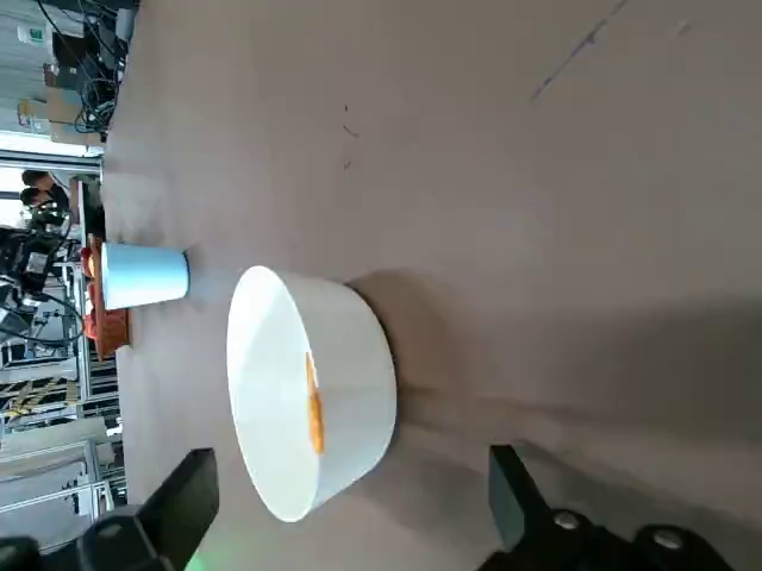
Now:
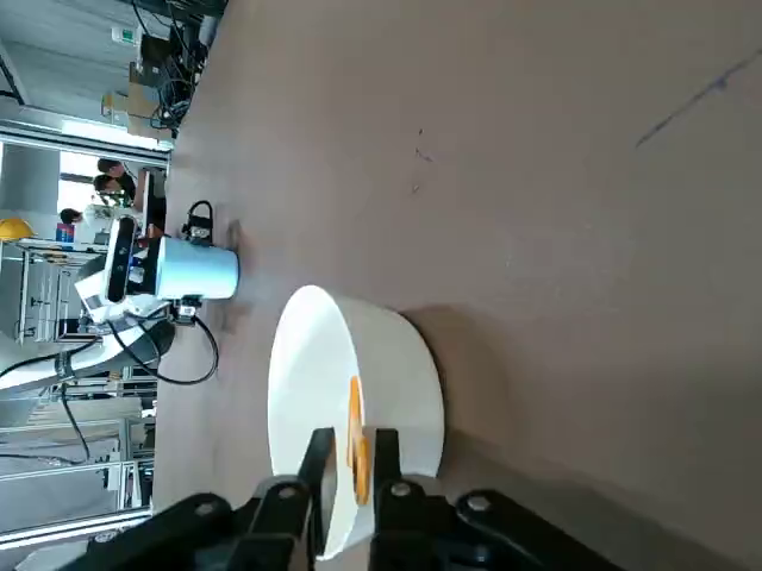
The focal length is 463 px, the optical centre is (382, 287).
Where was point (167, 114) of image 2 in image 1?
[92, 117]
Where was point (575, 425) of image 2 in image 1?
[506, 361]
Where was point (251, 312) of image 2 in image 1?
[206, 307]
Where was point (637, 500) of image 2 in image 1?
[561, 417]
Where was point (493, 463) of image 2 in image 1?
[442, 410]
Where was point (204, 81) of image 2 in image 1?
[128, 79]
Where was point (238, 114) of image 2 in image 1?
[168, 110]
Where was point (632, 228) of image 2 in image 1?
[535, 177]
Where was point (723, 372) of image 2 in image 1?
[616, 293]
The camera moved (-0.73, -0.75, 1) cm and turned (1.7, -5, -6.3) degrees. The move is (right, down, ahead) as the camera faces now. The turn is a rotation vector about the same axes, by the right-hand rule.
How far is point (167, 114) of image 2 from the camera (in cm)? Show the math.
In image 1: (92, 117)
Lens distortion: small
Corrected for the turn = (92, 117) rotated by (-1.7, 5, 6.3) degrees = (166, 113)
Shift in x = 166 − 167 = -1 px, too small to triangulate
Depth ≈ 122.8 cm
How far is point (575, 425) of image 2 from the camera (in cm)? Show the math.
In image 1: (506, 361)
Lens distortion: small
Corrected for the turn = (506, 361) rotated by (-1.7, 5, 6.3) degrees = (541, 393)
Shift in x = 541 − 575 = -34 px
Pixels from centre = 541 − 382 = 159 px
Depth = (focal length × move right − pixels from centre × move ahead) / shift = (463 × (-0.73) − 159 × 1) / (-34) = (-337.99 − 159) / (-34) = -496.99 / (-34) = 14.6 cm
